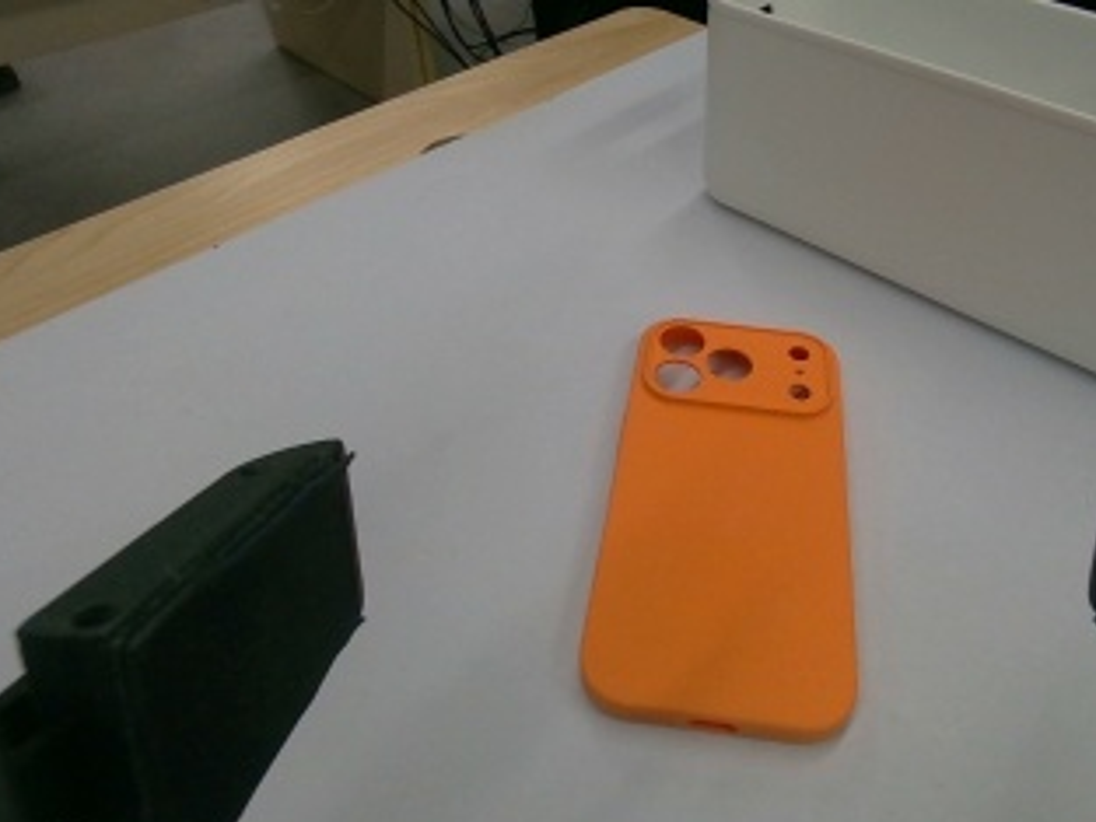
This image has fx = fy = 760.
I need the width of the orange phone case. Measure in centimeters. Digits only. 7.4
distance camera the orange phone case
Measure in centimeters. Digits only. 20.9
